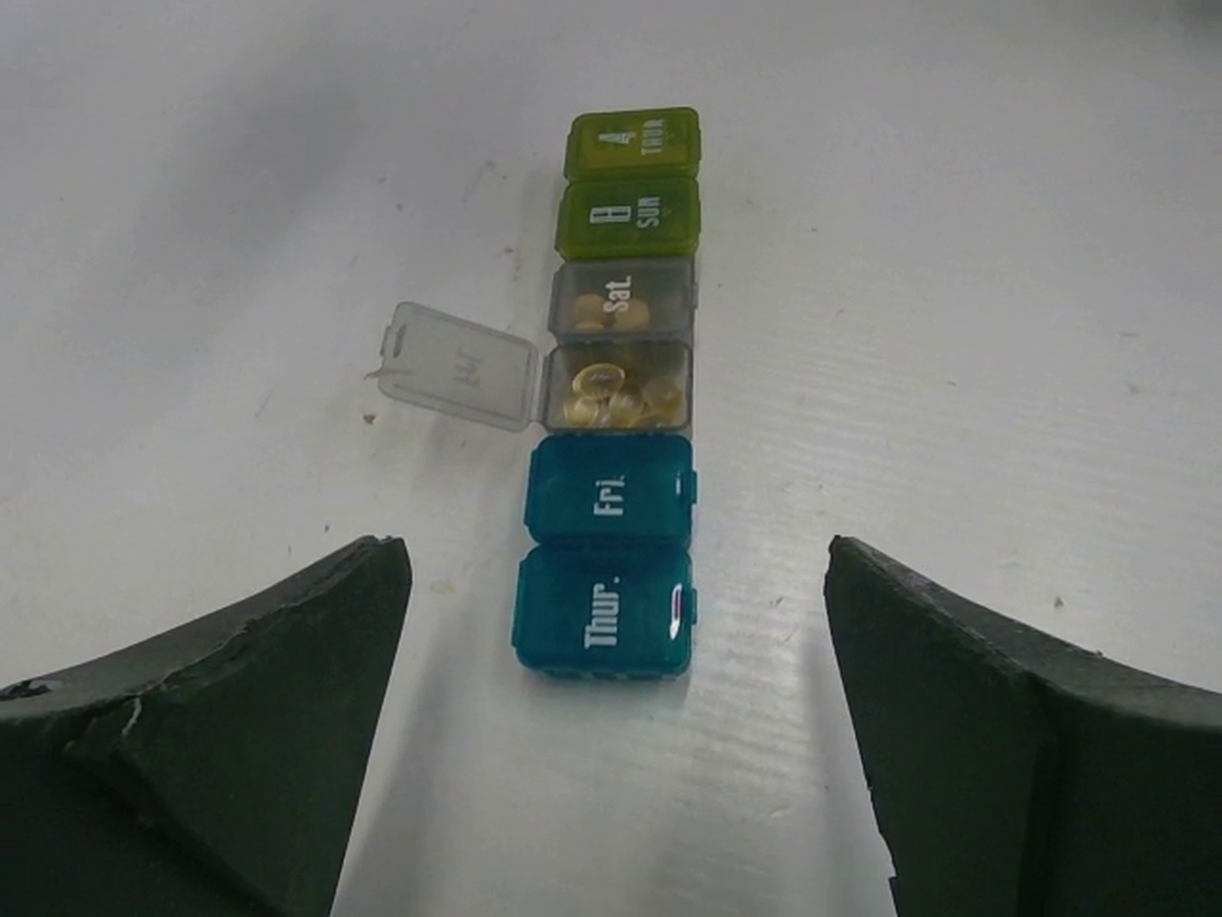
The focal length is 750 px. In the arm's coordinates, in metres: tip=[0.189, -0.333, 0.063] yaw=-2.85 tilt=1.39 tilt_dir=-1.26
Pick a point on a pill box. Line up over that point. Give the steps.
Pill box: pixel (608, 616)
Spot straight below the gripper: (624, 590)
Error right in the picture ≈ -0.004 m
Error up in the picture ≈ -0.006 m
Picture right, in the arm's axes = (cos(yaw), sin(yaw)) = (cos(-2.85), sin(-2.85)) = (-0.958, -0.287)
Picture up, in the arm's axes = (-sin(yaw), cos(yaw)) = (0.287, -0.958)
Move = error right × picture right + error up × picture up = -0.004 × (-0.958, -0.287) + (-0.006) × (0.287, -0.958) = (0.002, 0.007) m
New position = tip + move = (0.189, -0.333) + (0.002, 0.007) = (0.191, -0.326) m
Length of the move = √(0.002² + 0.007²) = 0.007 m
Lined up already (within 0.02 m)? 0.007 < 0.02, so yes
